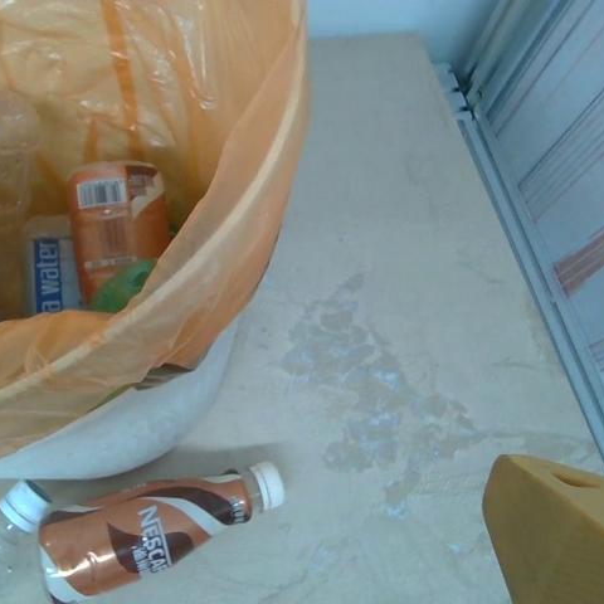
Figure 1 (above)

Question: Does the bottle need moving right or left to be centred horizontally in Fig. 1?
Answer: Right

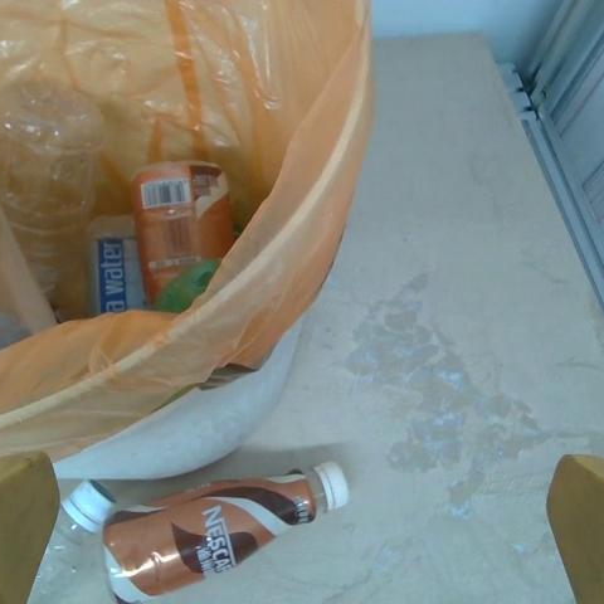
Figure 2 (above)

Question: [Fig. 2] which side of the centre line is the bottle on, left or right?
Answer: Left

